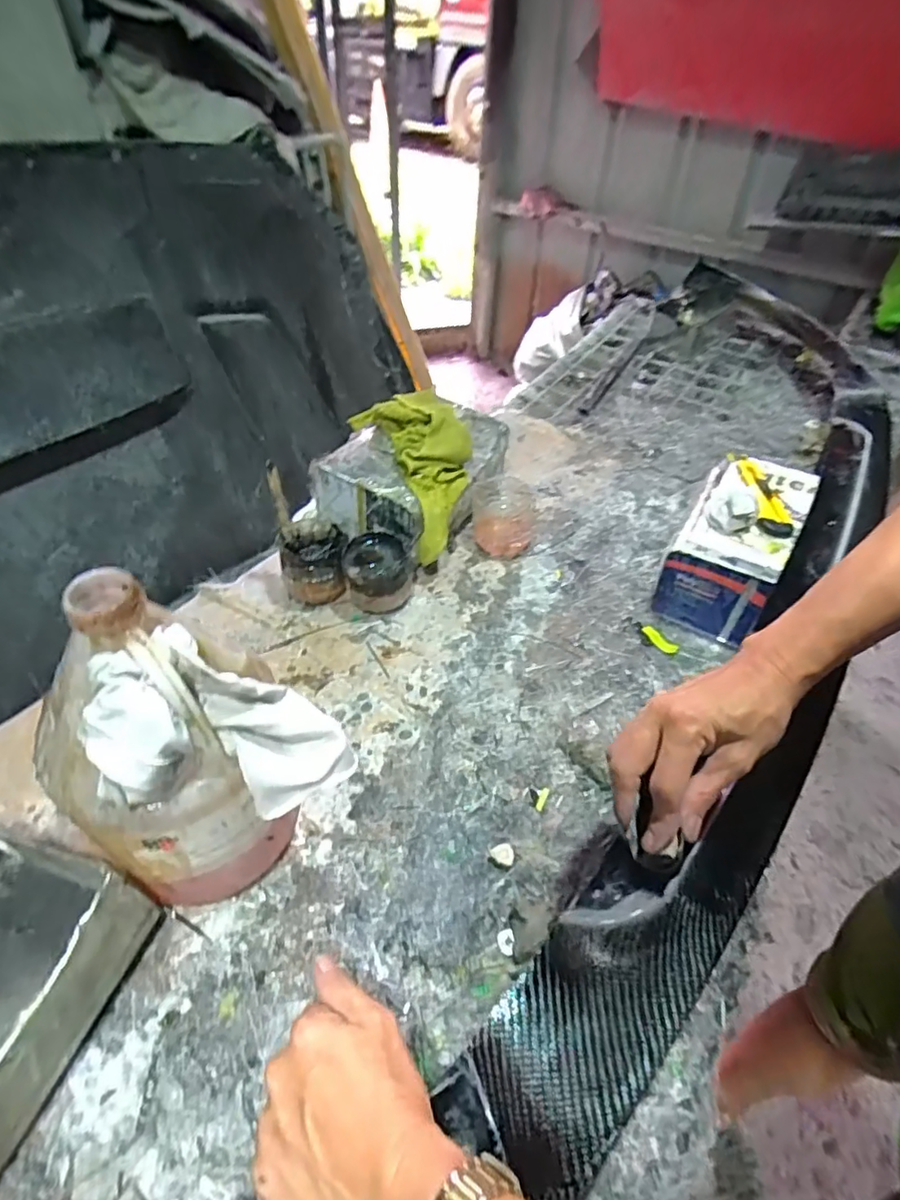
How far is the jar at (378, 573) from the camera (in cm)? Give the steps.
Edge pixels: (378, 532), (378, 614)
True span: about 10.0 cm
Span in the image = 614 - 532 = 82 px
Focal length: about 580 px
Depth = focal length * true span / span in the image = 580 * 10.0 / 82 = 70.7 cm
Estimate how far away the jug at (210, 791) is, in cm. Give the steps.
Edge pixels: (168, 610), (168, 906)
True span: about 20.7 cm
Span in the image = 906 - 610 = 296 px
Depth = focal length * true span / span in the image = 580 * 20.7 / 296 = 40.6 cm
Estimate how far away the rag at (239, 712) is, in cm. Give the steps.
Edge pixels: (79, 735), (345, 735)
True span: about 17.0 cm
Span in the image = 345 - 79 = 266 px
Depth = focal length * true span / span in the image = 580 * 17.0 / 266 = 37.1 cm
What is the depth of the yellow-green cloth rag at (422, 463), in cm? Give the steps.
Edge pixels: (362, 411), (436, 562)
True span: about 21.3 cm
Span in the image = sqrt((436 - 362)^2 + (562 - 411)^2) = 168 px
Depth = focal length * true span / span in the image = 580 * 21.3 / 168 = 73.5 cm
